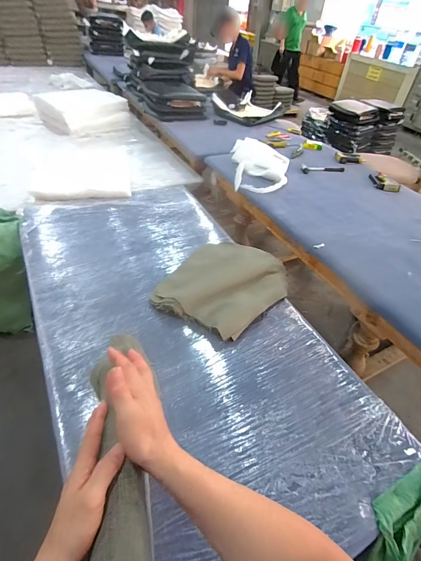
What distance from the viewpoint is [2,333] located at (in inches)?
72.45

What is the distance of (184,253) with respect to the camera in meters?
1.440

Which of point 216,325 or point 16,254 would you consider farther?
point 16,254

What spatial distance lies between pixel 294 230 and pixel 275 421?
34.96 inches

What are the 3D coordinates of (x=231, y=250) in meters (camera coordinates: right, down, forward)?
(0.096, -0.132, 1.369)

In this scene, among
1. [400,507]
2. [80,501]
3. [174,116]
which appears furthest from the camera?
[174,116]

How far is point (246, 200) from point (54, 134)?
1.559 metres

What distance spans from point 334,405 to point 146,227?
1177 mm

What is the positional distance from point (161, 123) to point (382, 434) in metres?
2.488

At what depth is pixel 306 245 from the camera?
1386 millimetres

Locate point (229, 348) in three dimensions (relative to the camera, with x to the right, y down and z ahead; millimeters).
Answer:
(68, 236, 1067)

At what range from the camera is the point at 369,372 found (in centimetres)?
176.0

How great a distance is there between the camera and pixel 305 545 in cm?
32.4

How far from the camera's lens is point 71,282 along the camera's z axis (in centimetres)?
125.8

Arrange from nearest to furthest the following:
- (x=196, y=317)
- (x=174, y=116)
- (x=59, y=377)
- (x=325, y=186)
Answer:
(x=59, y=377) < (x=196, y=317) < (x=325, y=186) < (x=174, y=116)

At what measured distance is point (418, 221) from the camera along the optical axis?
1.662 m

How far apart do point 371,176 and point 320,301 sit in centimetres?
91.7

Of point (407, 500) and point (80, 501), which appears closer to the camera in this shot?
point (80, 501)

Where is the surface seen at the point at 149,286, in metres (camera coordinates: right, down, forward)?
(-0.241, 0.025, 1.255)

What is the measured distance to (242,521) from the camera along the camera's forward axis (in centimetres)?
34.6

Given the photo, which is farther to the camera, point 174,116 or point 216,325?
point 174,116

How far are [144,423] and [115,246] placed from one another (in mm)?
1204

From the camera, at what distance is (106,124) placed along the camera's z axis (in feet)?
8.218
